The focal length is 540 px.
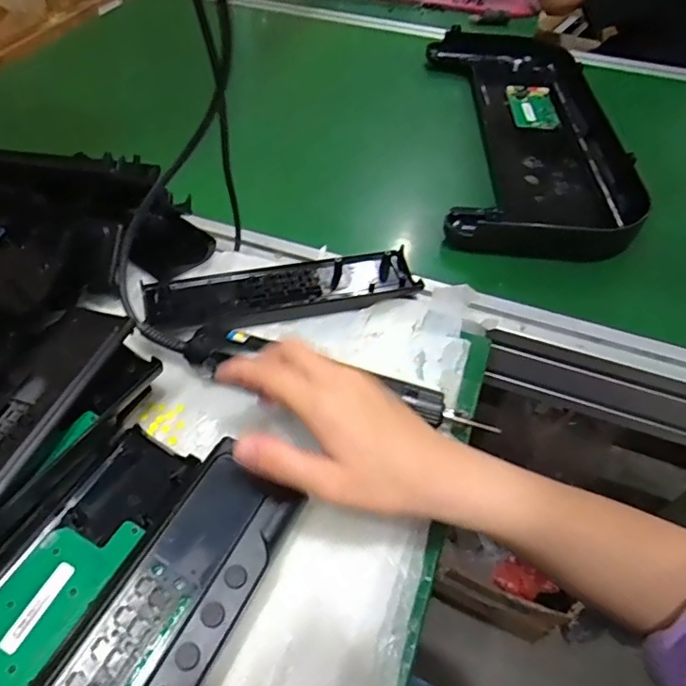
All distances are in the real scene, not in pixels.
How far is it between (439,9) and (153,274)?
84.6cm

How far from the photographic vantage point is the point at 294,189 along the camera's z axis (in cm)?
96.2

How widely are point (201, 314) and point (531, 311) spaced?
297 millimetres

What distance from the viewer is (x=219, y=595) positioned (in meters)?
0.298

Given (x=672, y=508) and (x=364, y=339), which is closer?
(x=364, y=339)

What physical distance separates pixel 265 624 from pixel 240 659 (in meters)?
0.022

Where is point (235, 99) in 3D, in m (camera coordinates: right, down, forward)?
(-0.214, -0.483, 1.034)

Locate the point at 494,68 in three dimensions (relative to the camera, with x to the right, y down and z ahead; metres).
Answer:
(0.226, -0.413, 0.802)

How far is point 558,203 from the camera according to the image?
1.990ft

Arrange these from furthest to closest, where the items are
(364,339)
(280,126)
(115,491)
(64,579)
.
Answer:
(280,126)
(364,339)
(115,491)
(64,579)

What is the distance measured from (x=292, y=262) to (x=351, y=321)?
0.102m

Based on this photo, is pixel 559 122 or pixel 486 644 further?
pixel 486 644

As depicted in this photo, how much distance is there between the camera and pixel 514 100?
0.762 m

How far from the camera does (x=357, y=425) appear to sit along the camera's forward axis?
29.4 centimetres

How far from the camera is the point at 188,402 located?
16.10 inches

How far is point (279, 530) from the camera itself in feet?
1.074

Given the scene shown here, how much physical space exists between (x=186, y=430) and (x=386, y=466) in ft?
0.569

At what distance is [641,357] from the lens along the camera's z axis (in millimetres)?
472

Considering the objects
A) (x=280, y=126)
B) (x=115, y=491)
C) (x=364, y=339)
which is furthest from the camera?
(x=280, y=126)

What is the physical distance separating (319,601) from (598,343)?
12.69 inches

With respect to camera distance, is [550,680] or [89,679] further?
[550,680]

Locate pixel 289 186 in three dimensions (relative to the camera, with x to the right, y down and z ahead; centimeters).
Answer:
(-9.8, -28.6, 96.2)

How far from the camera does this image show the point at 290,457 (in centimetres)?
29.5
